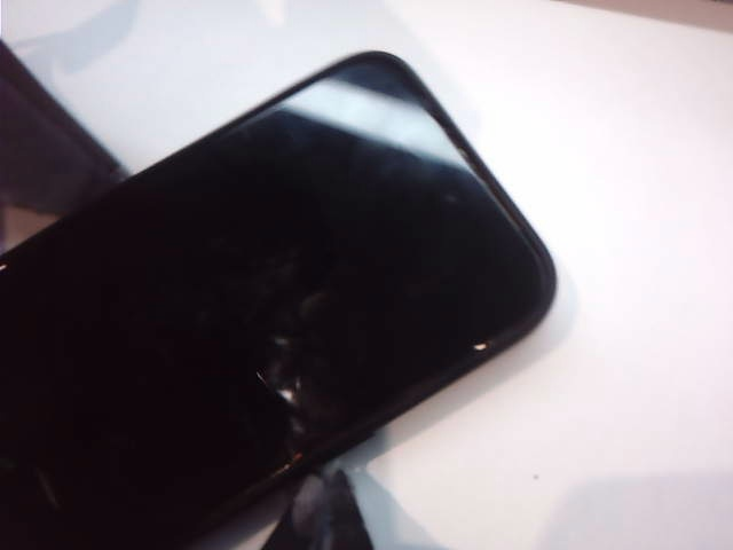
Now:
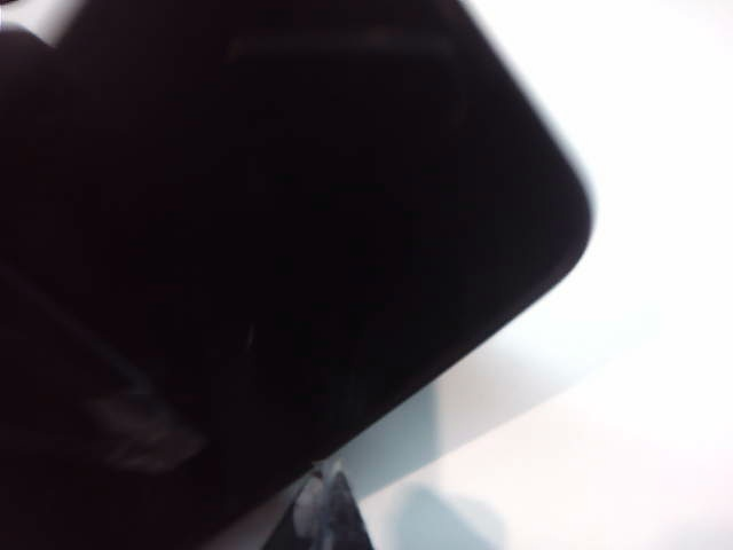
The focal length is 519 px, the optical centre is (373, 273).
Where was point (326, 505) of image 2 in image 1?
on the gripper
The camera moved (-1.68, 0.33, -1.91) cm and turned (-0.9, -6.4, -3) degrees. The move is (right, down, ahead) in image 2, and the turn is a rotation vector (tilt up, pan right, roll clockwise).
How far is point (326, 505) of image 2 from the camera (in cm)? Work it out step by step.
In image 1: it moves with the camera, so can't triangulate
Depth: about 8.3 cm
